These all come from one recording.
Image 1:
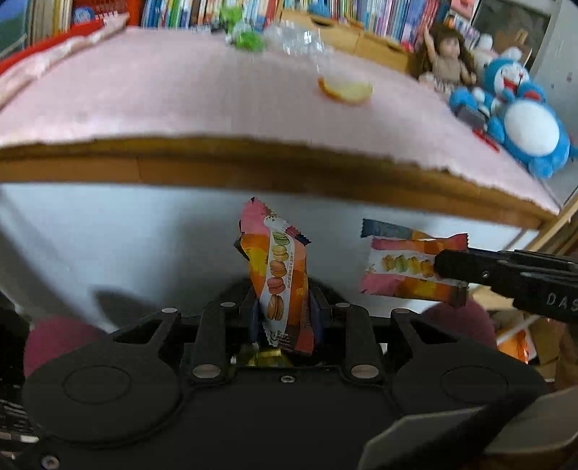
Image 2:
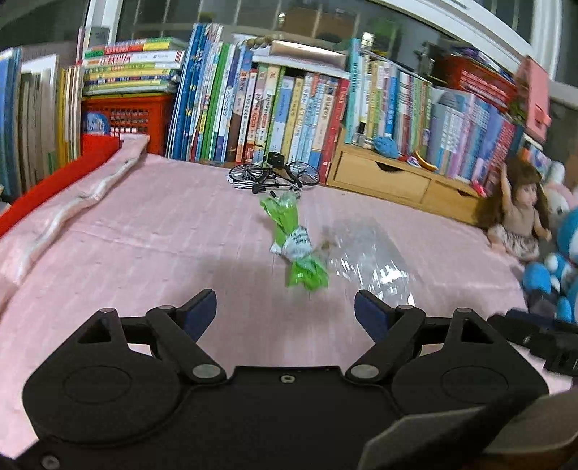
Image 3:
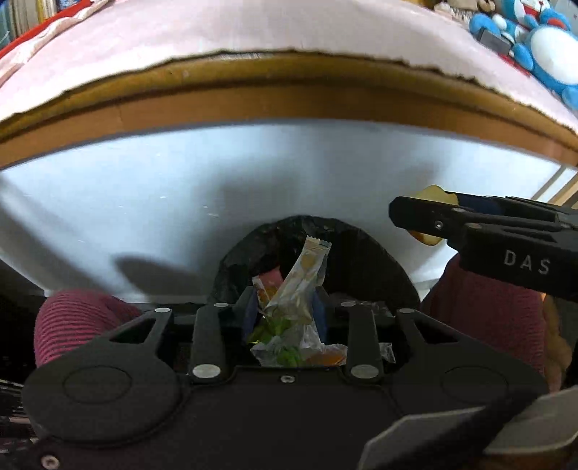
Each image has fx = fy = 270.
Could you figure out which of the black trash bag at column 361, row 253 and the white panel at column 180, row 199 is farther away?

It would be the black trash bag.

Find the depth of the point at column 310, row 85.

I'd estimate 18 centimeters.

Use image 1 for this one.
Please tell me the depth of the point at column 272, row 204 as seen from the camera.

Approximately 30 centimeters.

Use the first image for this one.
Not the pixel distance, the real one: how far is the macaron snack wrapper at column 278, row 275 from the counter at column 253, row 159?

Looks like 11 centimeters.

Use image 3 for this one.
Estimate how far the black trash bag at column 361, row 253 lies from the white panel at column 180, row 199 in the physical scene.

I get 26 centimeters.

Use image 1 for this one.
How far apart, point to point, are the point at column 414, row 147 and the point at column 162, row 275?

They're about 38 centimeters apart.

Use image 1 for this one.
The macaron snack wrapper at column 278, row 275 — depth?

I'd estimate 13 centimeters.

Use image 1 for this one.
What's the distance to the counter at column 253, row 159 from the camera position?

Roughly 21 centimeters.

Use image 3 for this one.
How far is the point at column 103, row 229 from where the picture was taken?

35 centimeters or so.

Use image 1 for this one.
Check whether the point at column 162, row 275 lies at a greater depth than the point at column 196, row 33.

Nope

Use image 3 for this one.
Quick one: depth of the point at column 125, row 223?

About 34 centimeters.

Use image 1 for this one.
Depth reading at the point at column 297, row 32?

34 centimeters, roughly.

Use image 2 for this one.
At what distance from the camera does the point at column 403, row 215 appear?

52 centimeters or so.

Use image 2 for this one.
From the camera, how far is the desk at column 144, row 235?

It's about 31 centimeters away.

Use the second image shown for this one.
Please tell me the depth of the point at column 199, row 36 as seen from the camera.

The depth is 40 centimeters.

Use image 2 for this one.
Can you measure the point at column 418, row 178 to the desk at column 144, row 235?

That's roughly 57 centimeters.

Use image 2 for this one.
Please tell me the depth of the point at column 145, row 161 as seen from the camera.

About 48 centimeters.

